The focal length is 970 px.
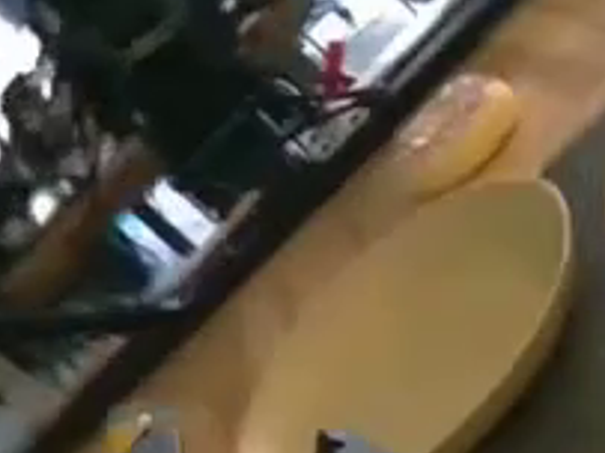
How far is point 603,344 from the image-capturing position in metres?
0.389

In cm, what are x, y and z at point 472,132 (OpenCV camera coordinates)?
(10.0, -5.5, 61.6)

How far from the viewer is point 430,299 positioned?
0.495 metres

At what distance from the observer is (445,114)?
672mm

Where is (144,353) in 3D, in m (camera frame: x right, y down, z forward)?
(-0.131, 0.104, 0.782)

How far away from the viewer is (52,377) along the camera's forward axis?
847 mm

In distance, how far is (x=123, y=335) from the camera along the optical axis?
0.779m

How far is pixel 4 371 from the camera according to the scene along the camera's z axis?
32.86 inches

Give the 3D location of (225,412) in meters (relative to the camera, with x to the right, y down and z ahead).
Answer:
(-0.051, 0.119, 0.613)

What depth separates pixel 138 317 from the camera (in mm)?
772

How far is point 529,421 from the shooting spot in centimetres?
38.4

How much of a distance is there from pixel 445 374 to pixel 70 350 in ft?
1.612

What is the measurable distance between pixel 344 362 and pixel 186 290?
0.291 metres

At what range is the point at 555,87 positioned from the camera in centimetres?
58.6
